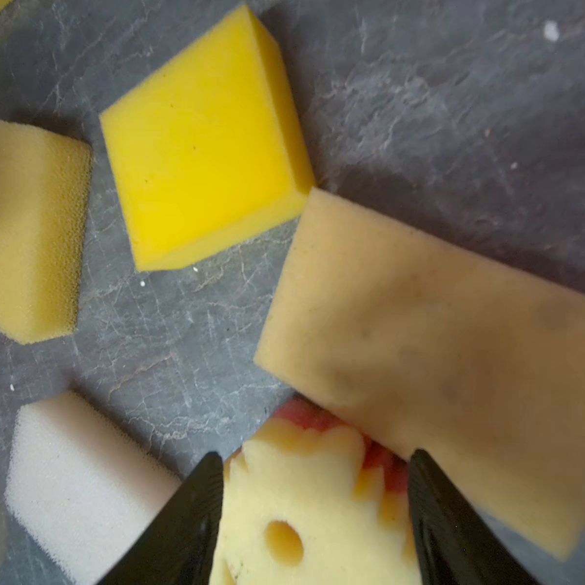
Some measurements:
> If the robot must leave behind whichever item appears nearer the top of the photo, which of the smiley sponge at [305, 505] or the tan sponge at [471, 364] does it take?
the smiley sponge
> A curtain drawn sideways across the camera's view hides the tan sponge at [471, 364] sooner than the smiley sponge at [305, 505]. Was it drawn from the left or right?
right
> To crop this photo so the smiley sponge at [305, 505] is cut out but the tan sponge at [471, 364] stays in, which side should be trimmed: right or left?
left
